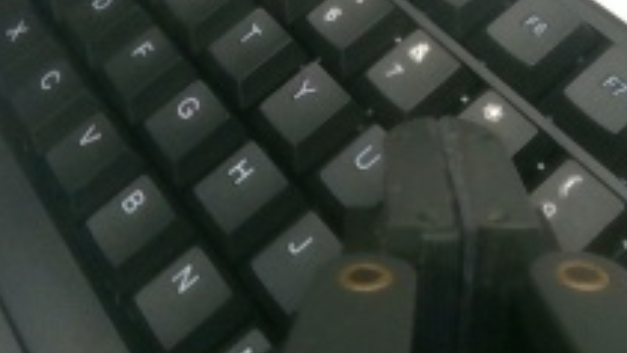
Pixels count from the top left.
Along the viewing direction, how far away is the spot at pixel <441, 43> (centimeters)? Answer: 12.1 centimeters
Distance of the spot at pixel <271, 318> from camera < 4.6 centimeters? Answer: no
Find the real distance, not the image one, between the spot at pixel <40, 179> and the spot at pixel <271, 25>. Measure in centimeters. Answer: 5.6 centimeters
